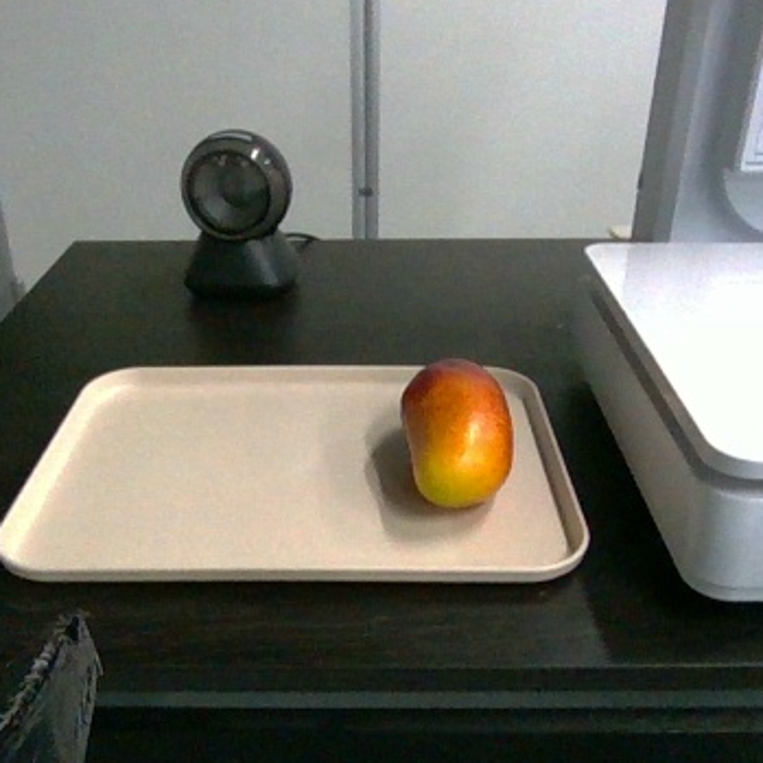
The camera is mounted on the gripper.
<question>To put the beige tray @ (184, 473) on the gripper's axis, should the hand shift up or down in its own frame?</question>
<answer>down</answer>
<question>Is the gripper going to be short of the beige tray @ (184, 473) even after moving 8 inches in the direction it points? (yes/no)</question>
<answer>yes</answer>
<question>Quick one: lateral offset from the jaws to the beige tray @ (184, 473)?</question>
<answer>4.6 inches left</answer>
